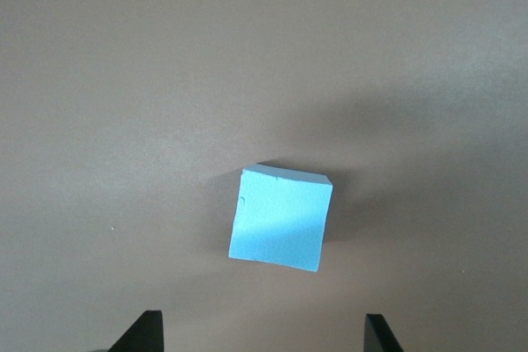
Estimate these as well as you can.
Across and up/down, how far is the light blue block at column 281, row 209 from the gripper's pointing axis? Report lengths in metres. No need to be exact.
Right 0.01m, up 0.05m.

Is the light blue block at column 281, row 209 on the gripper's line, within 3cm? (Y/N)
N.

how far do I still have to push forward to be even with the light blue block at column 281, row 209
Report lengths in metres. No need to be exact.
0.05m.

